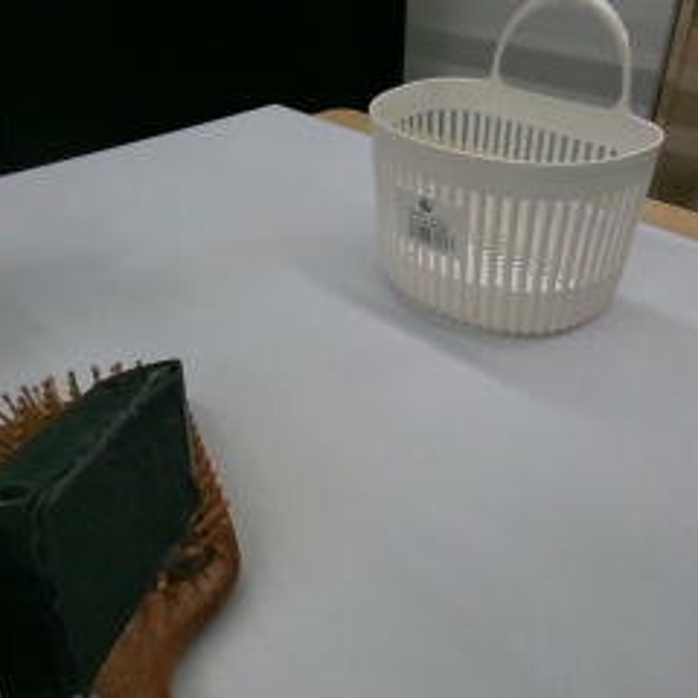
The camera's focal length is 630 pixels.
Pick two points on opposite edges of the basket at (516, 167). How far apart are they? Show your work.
Actual size ≈ 14.2 cm
Opposite edges: (377, 177), (656, 159)
Size in the image = √((656 − 377)² + (177 − 159)²) = 280 px
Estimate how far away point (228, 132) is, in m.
0.624
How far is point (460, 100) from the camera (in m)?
0.401
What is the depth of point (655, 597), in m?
0.223
